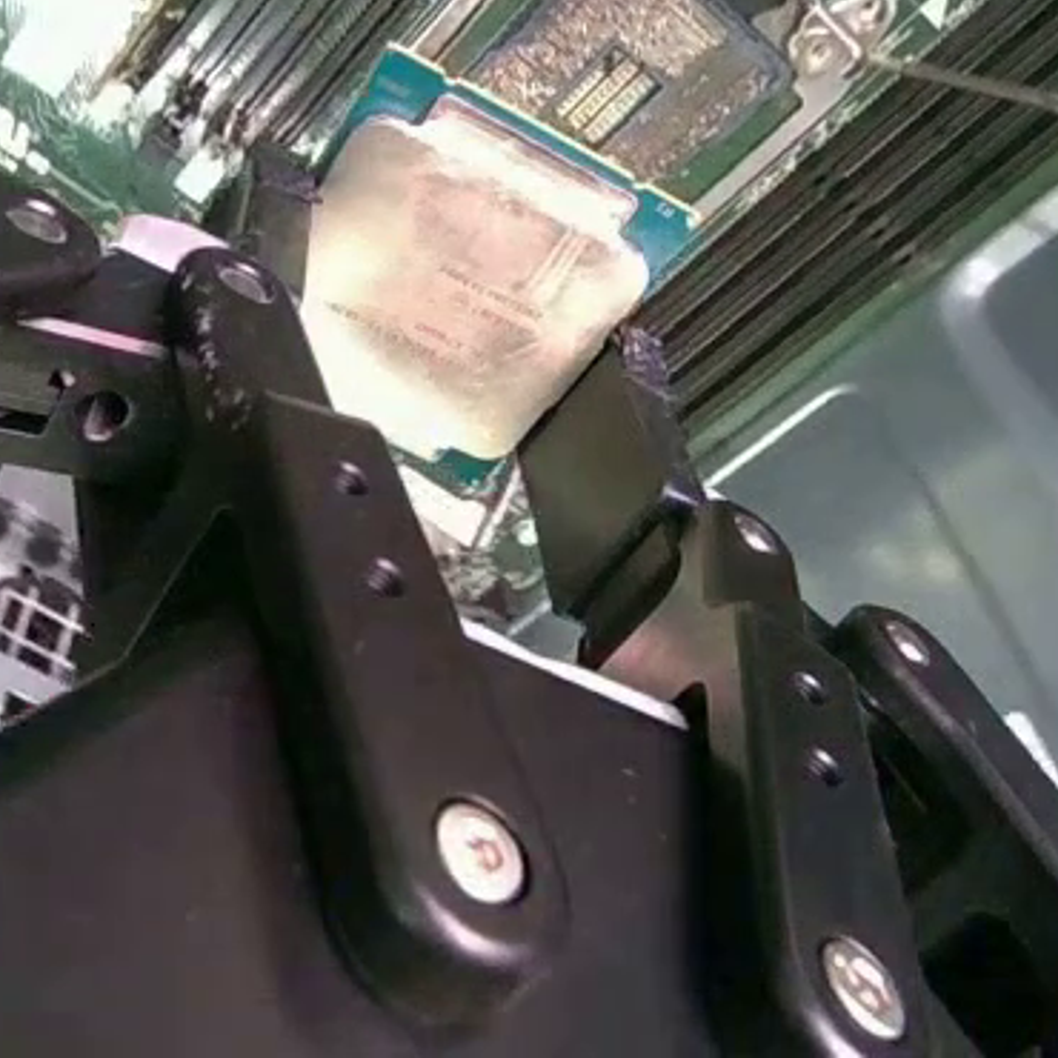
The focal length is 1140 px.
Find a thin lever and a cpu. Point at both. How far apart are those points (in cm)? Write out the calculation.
Thin lever: at (1027, 95), depth ≈ 23.2 cm
Cpu: at (470, 273), depth ≈ 14.2 cm
Offset across the image ≈ 13.1 cm
Depth offset = 23.2 − 14.2 = 9.0 cm
Total distance = √(offset across the image² + depth offset²) = √(13.1² + 9.0²) = 15.9 cm
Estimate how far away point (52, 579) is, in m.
0.324
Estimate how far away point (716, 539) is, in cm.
11.6
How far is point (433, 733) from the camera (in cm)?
6.7
